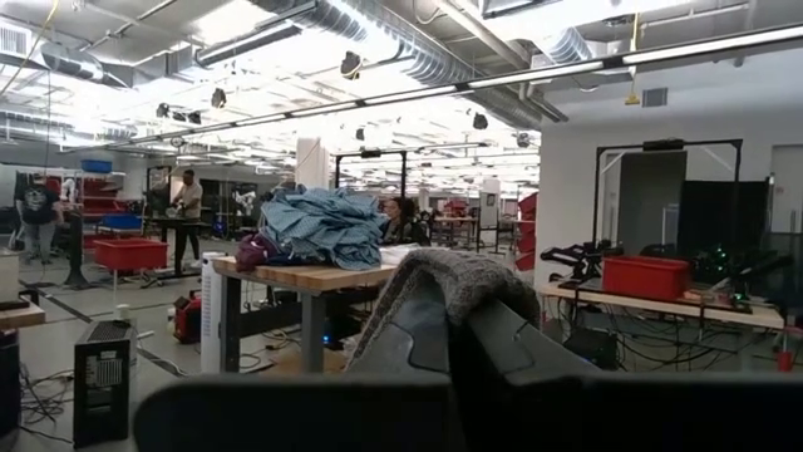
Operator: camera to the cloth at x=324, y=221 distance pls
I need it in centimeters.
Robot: 176.0 cm or so.
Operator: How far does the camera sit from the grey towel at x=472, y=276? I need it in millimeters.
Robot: I'd say 93 mm.
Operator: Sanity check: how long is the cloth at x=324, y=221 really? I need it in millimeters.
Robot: It comes to about 528 mm.
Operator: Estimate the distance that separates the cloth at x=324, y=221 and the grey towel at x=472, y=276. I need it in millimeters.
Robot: That's roughly 1702 mm.
